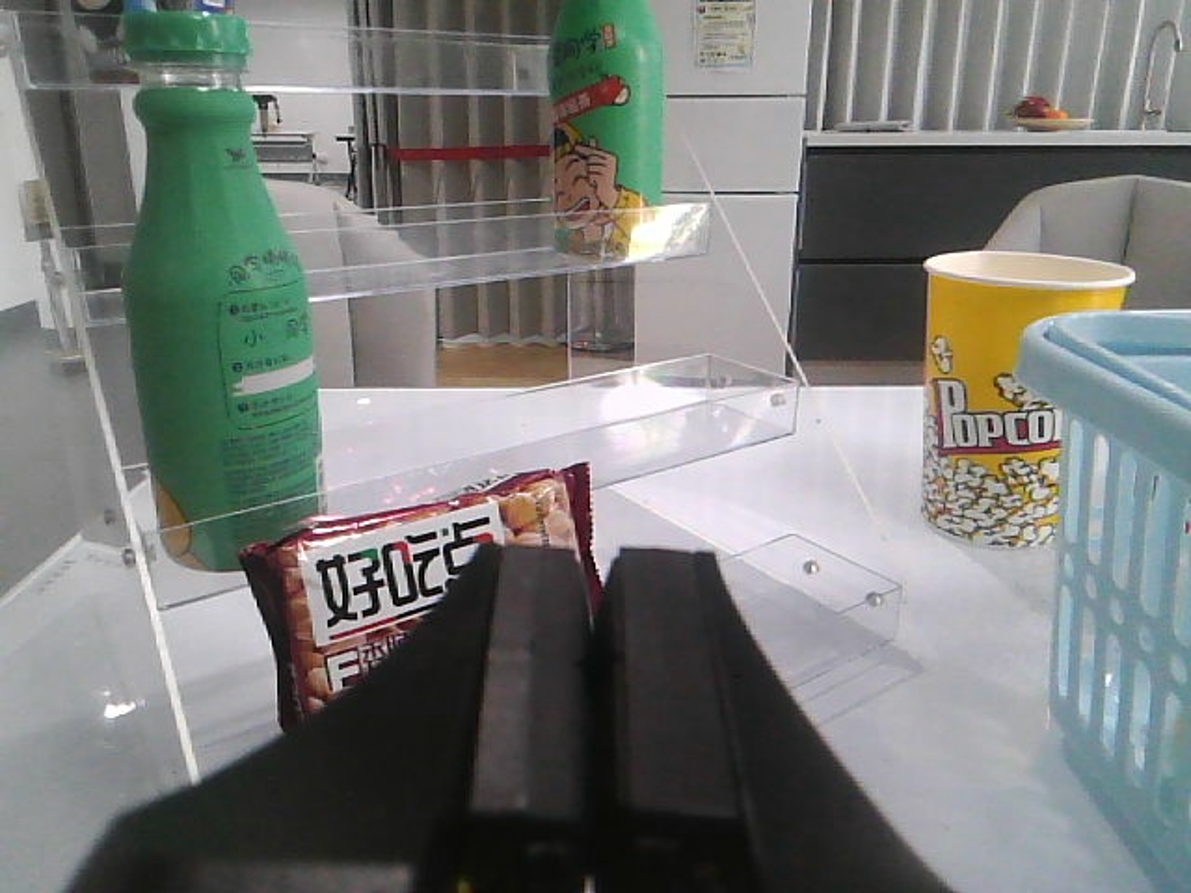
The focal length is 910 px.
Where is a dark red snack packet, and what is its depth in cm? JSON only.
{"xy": [345, 586], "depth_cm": 32.9}
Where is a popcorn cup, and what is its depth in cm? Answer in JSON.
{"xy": [990, 445], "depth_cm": 57.6}
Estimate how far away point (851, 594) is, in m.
0.542
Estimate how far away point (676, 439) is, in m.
0.472
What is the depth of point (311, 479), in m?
0.372
